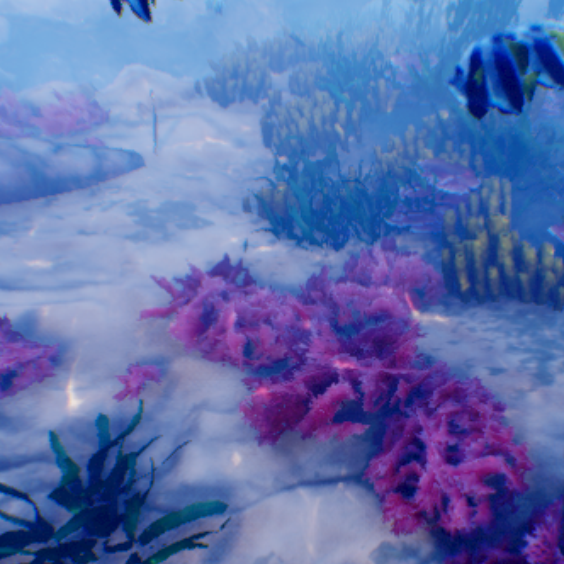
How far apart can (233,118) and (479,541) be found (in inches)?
400

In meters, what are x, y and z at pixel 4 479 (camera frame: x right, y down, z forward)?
(-2.25, 1.65, 4.51)

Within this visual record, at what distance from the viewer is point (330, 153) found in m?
9.43

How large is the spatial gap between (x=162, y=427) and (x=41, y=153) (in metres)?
5.92

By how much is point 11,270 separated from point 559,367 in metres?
6.51

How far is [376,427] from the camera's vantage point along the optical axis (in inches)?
174

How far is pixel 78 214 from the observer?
8670 mm

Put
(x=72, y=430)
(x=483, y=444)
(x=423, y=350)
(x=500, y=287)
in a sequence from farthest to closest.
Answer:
(x=500, y=287) > (x=423, y=350) > (x=72, y=430) > (x=483, y=444)

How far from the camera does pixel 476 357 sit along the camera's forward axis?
200 inches

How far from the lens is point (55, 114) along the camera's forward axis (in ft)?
37.7

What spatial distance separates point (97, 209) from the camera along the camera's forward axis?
8822 mm

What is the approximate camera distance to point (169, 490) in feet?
14.2

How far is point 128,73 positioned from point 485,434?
11633 millimetres

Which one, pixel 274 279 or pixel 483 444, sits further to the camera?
pixel 274 279

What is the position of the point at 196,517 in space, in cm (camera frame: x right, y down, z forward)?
(-62, 170, 377)

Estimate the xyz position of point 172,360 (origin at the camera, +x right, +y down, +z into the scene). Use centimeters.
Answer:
(-110, 85, 571)

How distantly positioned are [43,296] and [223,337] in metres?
2.61

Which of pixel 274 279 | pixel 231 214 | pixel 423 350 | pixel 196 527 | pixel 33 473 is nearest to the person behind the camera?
pixel 196 527

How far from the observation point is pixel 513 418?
4142 mm

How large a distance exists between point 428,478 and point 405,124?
8.51 metres

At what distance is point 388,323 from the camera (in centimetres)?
486

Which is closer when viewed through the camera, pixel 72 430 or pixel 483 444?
pixel 483 444

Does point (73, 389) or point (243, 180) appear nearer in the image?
point (73, 389)
